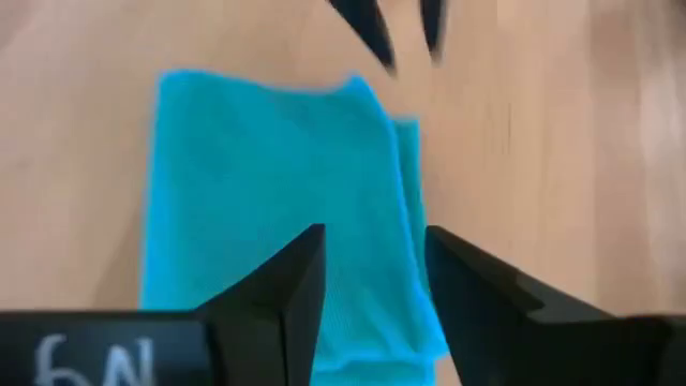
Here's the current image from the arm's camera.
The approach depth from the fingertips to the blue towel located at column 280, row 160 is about 3.8in.
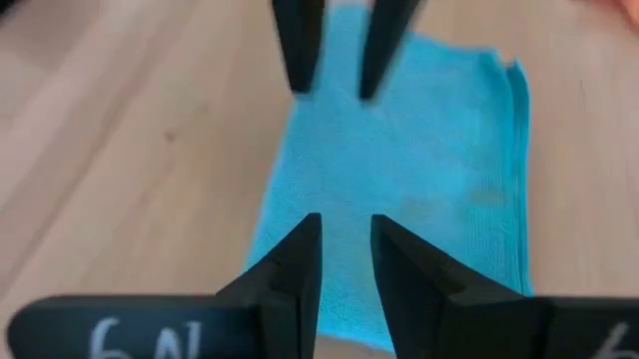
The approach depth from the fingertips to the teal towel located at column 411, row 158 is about 3.8in.
